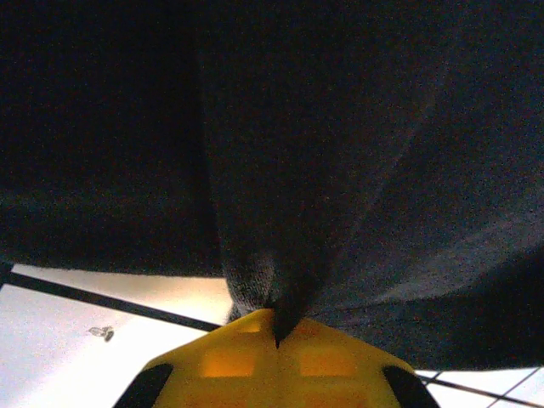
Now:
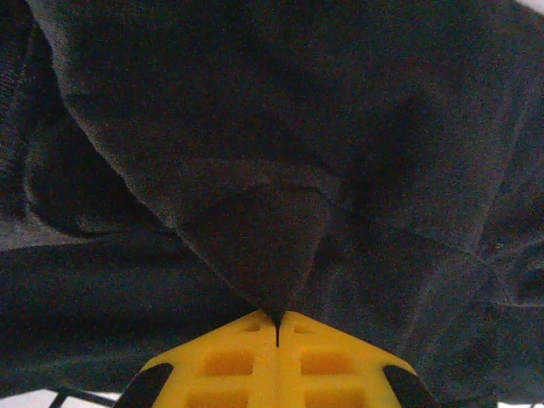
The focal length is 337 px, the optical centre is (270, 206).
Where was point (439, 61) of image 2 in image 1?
out of view
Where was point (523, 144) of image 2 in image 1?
out of view
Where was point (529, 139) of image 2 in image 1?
out of view
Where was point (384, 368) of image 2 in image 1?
on the gripper
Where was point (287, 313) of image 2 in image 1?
on the gripper
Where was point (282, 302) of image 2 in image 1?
on the gripper
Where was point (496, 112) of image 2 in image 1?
out of view
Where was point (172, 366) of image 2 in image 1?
on the gripper
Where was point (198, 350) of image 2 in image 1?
on the gripper
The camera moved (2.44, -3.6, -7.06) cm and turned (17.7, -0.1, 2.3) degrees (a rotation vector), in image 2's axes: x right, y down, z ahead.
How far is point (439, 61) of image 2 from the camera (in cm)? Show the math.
Match in image 1: out of view, so can't triangulate
Estimated depth ≈ 13.1 cm
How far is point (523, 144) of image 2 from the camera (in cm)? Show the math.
Match in image 1: out of view, so can't triangulate
Estimated depth ≈ 16.3 cm
